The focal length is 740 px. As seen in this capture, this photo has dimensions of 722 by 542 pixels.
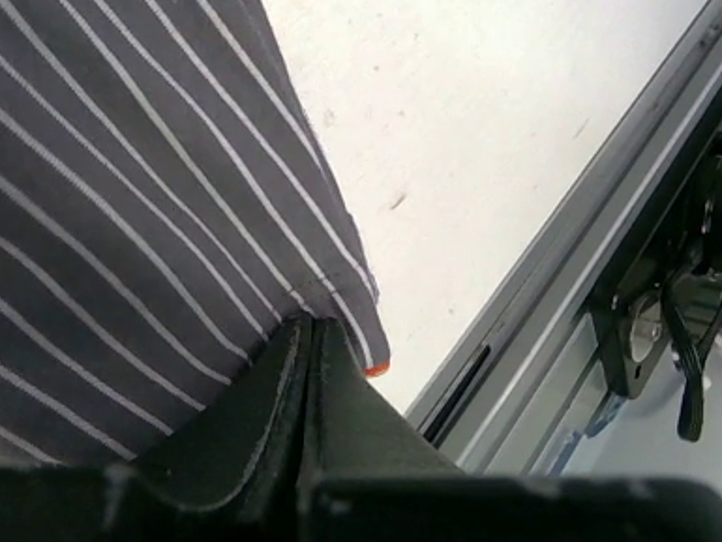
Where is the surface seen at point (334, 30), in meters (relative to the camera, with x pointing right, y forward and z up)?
(-0.006, 0.159, 0.053)

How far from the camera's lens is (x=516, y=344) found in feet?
0.87

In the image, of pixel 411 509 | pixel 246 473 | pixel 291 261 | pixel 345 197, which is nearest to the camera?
pixel 411 509

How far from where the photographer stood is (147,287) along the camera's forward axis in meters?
0.12

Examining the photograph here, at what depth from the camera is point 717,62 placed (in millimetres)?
347

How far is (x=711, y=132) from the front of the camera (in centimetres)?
33.1

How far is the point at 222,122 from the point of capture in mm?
128

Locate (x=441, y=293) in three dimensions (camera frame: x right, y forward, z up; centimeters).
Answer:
(2.3, 21.1, -0.6)

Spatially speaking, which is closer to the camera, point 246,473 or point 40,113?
point 246,473

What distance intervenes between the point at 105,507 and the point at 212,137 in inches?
4.00

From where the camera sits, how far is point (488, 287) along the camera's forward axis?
22.9 centimetres

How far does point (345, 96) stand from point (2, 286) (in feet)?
0.28

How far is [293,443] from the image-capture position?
8.4 centimetres

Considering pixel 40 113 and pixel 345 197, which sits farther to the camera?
pixel 345 197

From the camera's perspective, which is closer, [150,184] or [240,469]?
[240,469]

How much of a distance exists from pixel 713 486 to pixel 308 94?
44.8cm

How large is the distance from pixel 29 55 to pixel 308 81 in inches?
2.58

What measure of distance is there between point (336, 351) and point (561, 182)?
15.5 centimetres

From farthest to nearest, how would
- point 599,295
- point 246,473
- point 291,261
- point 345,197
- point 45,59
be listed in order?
point 599,295, point 345,197, point 291,261, point 45,59, point 246,473

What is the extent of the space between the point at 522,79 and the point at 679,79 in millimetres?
136

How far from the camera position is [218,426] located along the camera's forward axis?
8.9cm

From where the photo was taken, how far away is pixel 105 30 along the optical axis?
111 mm

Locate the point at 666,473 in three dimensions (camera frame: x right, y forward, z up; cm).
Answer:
(16.6, 40.6, -11.0)
